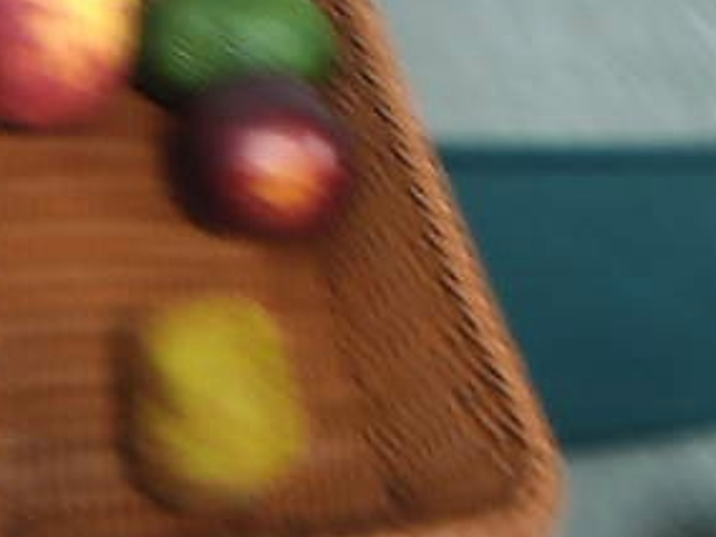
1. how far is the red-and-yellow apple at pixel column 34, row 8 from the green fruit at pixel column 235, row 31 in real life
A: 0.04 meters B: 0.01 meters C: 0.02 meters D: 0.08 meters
D
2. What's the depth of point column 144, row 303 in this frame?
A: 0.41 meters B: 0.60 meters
A
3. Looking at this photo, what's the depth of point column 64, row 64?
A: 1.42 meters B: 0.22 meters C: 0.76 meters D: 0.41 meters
D
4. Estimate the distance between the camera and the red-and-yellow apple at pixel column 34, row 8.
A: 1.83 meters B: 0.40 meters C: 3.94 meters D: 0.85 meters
B
